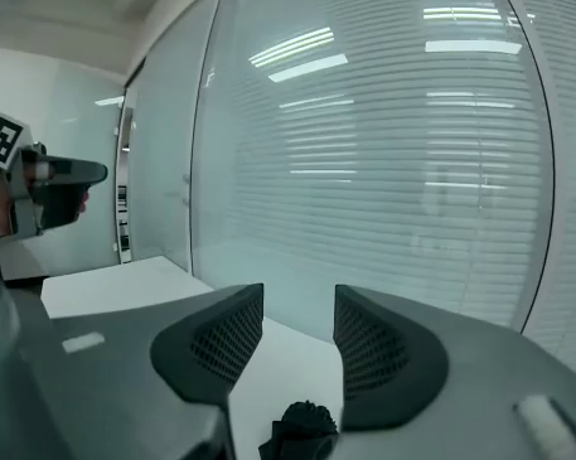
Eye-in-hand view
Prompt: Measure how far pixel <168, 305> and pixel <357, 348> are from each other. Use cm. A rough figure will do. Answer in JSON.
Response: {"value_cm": 9}

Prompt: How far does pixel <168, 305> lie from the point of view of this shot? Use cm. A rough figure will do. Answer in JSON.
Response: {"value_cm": 7}

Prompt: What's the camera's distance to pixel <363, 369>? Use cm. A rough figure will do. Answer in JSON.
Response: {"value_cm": 8}

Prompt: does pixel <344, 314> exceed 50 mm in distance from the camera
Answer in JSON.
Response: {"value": true}

